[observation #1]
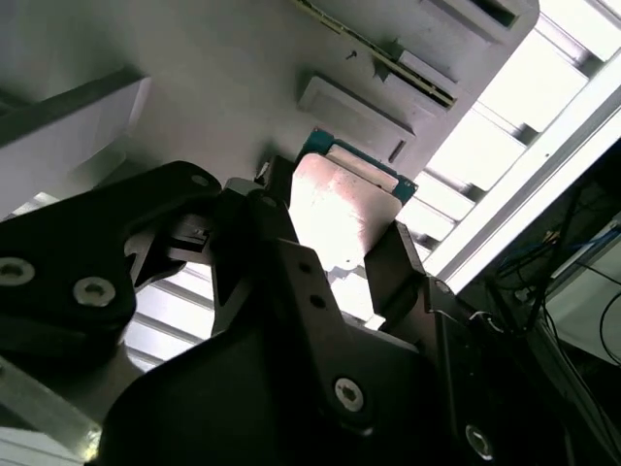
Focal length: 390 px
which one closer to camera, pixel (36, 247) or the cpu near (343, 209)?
Pixel (36, 247).

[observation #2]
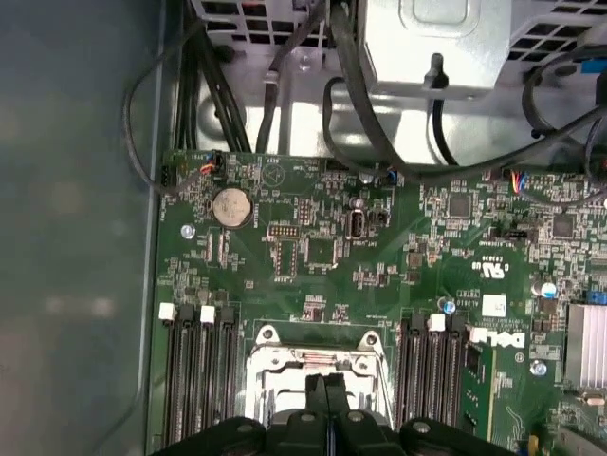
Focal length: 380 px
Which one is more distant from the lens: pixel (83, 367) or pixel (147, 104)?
Pixel (147, 104).

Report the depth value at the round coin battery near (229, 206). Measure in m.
0.198 meters.

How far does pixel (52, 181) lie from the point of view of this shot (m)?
0.119 meters.

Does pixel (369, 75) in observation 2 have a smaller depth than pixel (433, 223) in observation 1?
Yes.

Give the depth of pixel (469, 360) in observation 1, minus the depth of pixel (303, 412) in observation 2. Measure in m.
-0.022 meters.

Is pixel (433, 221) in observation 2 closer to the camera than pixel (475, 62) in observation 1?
No.

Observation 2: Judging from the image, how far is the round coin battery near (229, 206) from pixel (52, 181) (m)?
0.090 meters.

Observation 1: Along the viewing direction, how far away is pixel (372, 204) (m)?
0.147 meters.

